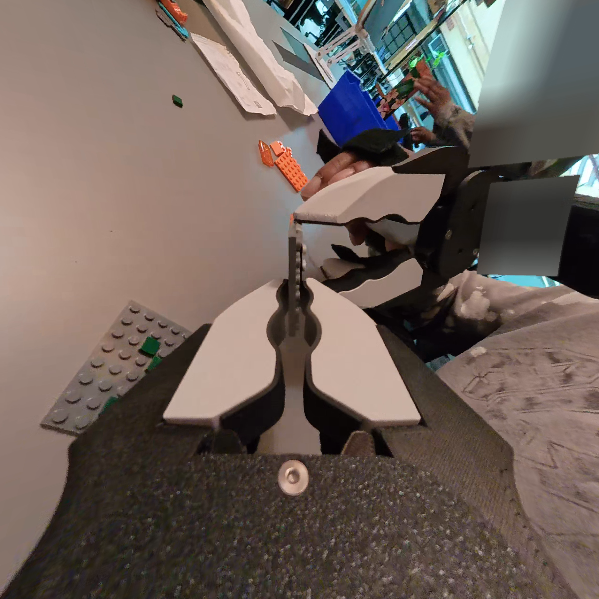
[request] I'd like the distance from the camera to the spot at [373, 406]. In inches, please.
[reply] Approximately 3 inches.
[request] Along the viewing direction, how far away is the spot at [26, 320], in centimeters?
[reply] 11 centimeters from the camera.
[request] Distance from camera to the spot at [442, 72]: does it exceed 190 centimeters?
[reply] Yes
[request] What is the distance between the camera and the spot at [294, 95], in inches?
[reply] Somewhere near 16 inches.
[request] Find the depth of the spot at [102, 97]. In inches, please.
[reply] It's 7 inches away.
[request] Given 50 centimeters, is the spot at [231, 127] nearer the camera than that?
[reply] Yes
